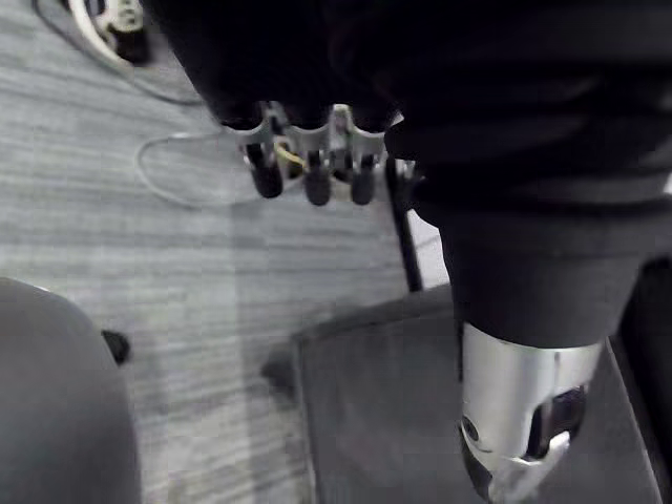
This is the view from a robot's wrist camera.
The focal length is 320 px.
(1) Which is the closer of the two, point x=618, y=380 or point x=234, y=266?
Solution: point x=618, y=380
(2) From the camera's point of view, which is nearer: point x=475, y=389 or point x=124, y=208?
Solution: point x=475, y=389
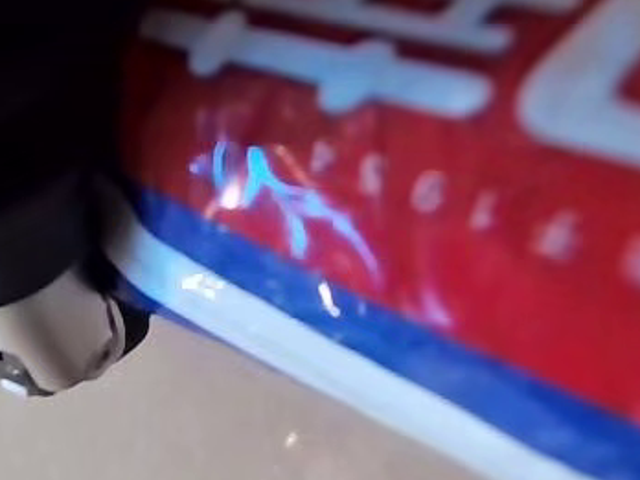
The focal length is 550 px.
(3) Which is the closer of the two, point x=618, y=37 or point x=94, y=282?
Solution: point x=618, y=37
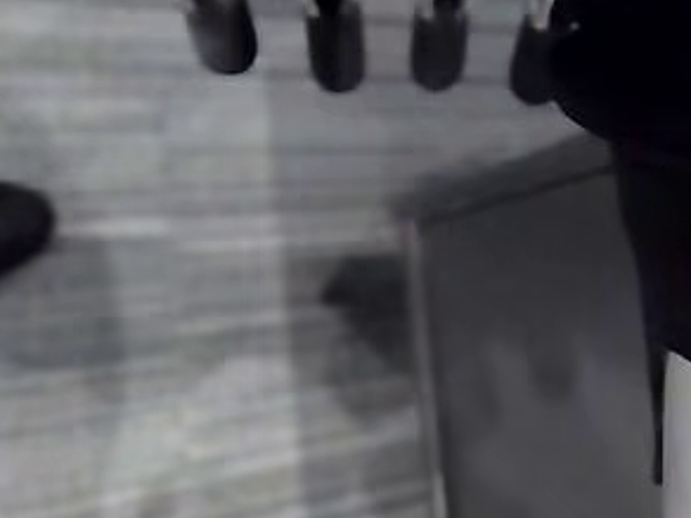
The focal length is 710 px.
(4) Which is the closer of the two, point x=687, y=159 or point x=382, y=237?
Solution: point x=687, y=159
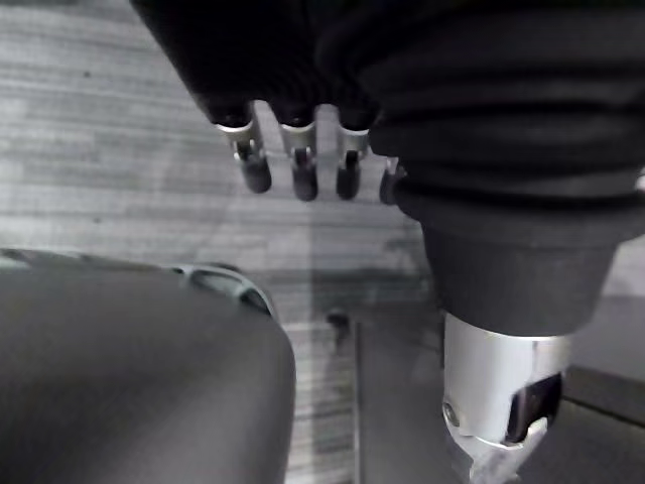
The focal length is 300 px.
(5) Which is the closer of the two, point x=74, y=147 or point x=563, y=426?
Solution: point x=563, y=426
